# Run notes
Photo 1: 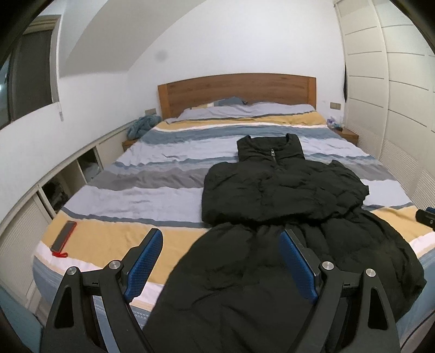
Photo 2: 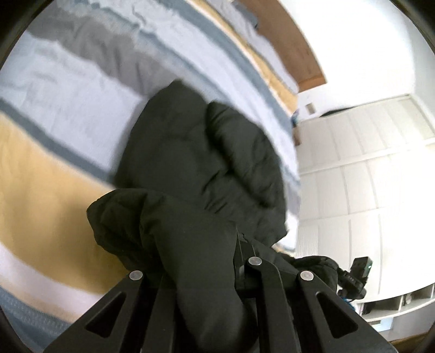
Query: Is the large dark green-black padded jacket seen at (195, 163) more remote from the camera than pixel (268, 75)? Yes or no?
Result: no
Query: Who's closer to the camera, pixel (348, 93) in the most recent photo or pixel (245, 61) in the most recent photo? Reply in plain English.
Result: pixel (245, 61) in the most recent photo
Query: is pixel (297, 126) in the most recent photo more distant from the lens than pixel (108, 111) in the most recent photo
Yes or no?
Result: yes
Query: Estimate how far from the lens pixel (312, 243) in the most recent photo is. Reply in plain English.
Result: I'd say 4.3 feet.
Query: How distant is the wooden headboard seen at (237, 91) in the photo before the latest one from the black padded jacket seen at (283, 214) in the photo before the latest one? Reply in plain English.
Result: About 5.6 feet, straight-line.
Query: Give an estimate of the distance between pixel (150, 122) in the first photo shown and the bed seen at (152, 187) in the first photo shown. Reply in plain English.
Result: Just about 4.6 feet.
